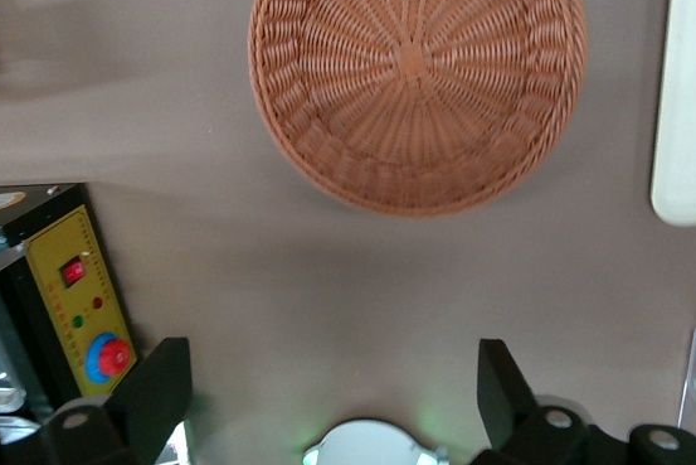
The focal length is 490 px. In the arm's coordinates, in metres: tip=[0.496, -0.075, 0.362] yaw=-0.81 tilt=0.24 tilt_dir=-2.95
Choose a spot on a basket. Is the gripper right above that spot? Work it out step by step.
Basket: pixel (414, 44)
Where the gripper would land: (404, 117)
Offset right in the picture ≈ 0.009 m
Offset up in the picture ≈ 0.070 m
Picture right, in the arm's axes = (cos(yaw), sin(yaw)) = (cos(-0.81), sin(-0.81)) = (0.689, -0.724)
Picture up, in the arm's axes = (-sin(yaw), cos(yaw)) = (0.724, 0.689)
Move = offset right × picture right + offset up × picture up = 0.009 × (0.689, -0.724) + 0.070 × (0.724, 0.689) = (0.057, 0.042) m
Goal = tip + move = (0.496, -0.075) + (0.057, 0.042) = (0.553, -0.033) m
Distance to move = √(0.057² + 0.042²) = 0.071 m
Lined up (within 0.02 m)? 0.071 ≥ 0.02, so no
